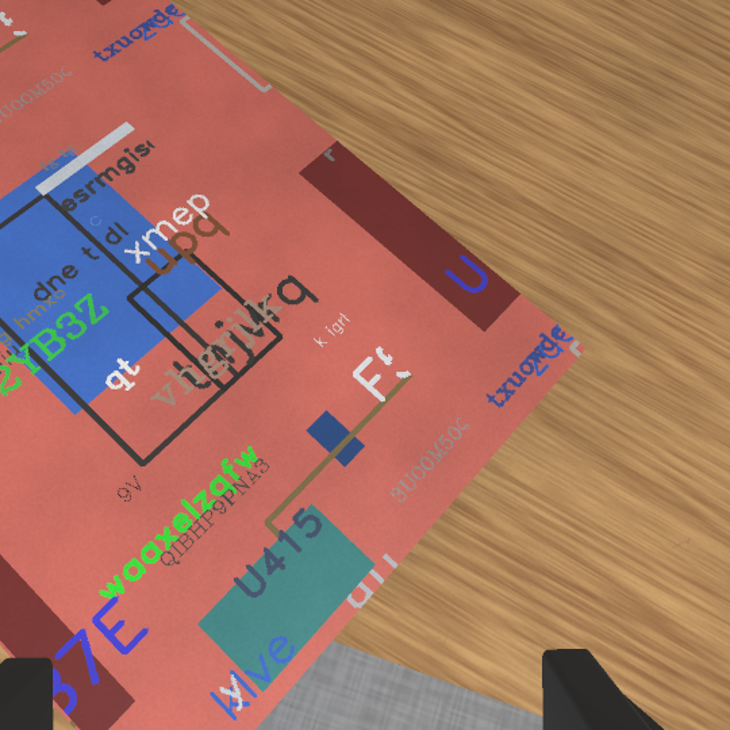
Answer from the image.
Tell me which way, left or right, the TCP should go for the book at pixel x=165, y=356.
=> Left.
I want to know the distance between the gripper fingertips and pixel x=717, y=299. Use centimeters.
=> ~19.4cm.
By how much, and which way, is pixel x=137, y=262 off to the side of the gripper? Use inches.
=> Left: 2.2in.
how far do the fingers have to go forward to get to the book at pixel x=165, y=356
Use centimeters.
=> ~8.7cm.
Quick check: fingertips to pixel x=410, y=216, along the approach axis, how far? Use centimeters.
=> ~11.0cm.
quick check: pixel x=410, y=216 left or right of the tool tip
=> Right.
